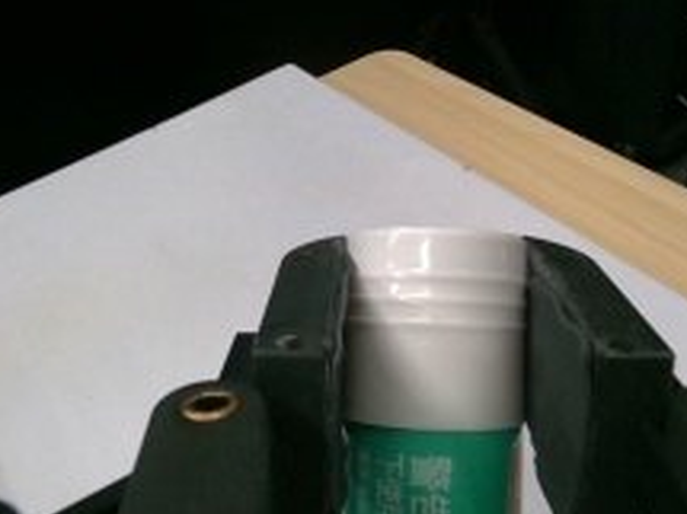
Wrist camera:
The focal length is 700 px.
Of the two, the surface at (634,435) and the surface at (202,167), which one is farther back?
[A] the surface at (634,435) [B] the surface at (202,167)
[B]
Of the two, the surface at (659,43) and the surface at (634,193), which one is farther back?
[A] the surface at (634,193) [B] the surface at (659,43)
[B]
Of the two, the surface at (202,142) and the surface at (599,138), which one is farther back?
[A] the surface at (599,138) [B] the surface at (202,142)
[A]
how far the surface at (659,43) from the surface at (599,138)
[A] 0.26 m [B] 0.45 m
[A]
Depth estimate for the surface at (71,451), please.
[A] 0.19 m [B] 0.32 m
[B]
